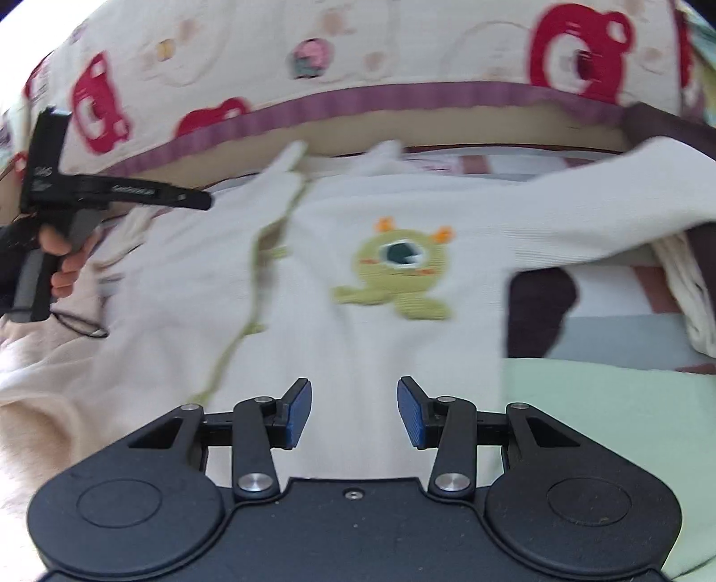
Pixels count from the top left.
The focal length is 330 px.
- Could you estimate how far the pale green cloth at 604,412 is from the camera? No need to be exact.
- That's 19 cm.
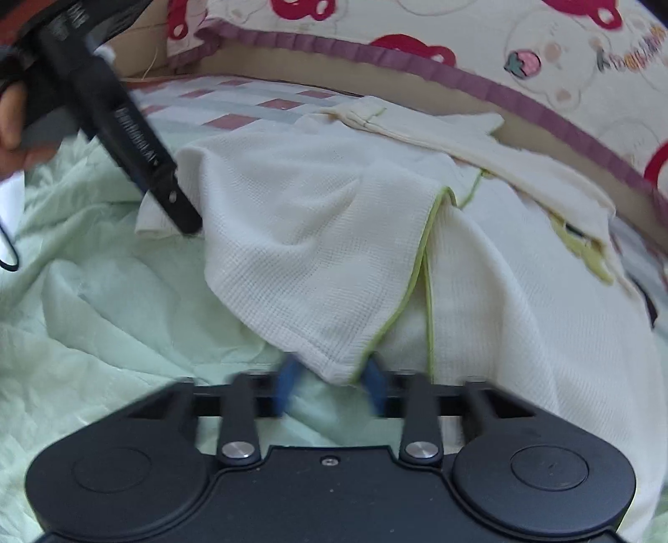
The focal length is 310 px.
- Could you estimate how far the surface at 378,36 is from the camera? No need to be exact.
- That's 49 cm.
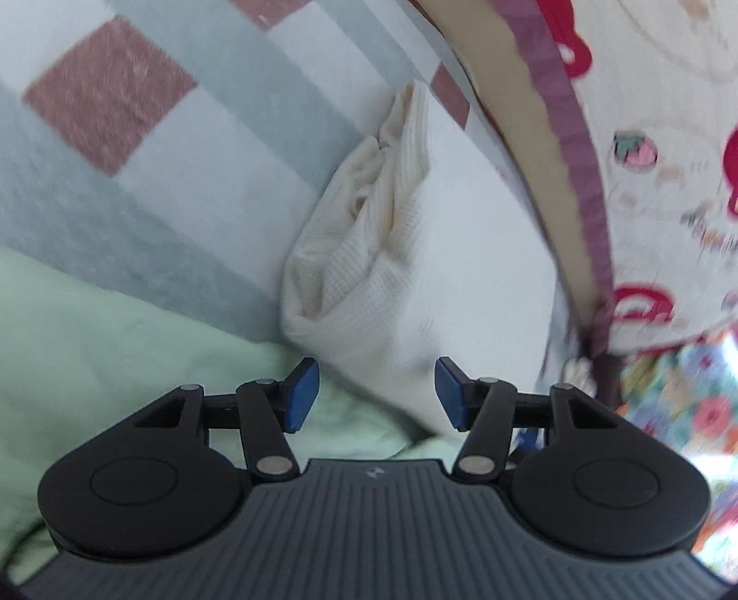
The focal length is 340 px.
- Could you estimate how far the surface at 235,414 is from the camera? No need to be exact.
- That's 9 cm.
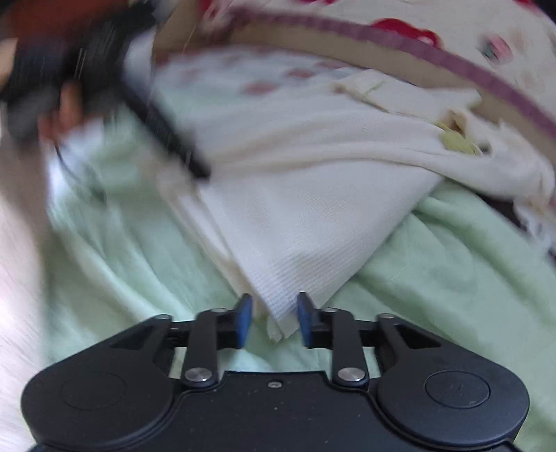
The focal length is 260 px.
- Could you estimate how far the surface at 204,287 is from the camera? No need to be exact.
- That's 20 cm.
